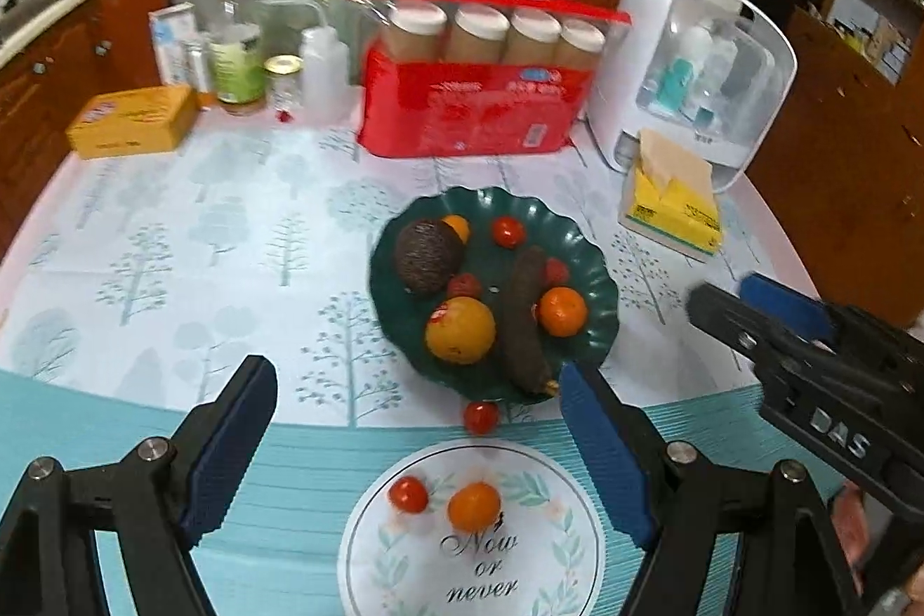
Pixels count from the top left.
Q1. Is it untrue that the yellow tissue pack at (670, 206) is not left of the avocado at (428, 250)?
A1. no

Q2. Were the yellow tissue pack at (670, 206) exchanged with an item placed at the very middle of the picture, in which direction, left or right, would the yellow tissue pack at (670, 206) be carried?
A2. left

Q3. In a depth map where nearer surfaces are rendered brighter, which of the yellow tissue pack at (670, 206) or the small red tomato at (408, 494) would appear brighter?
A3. the small red tomato

